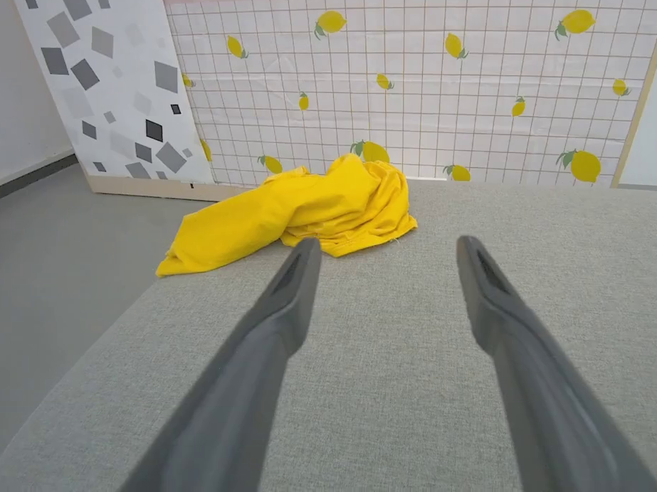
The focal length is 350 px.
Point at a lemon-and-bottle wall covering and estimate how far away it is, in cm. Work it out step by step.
Position in the image: (459, 78)
Opposite edges: (186, 83), (643, 83)
Apparent span = 643 - 186 = 457 px
True span: about 121.0 cm
Depth = focal length * true span / apparent span = 350 * 121.0 / 457 = 92.7 cm
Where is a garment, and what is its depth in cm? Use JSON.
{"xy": [342, 206], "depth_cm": 34.8}
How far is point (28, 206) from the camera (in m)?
1.271
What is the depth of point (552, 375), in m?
0.066
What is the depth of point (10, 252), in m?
1.028
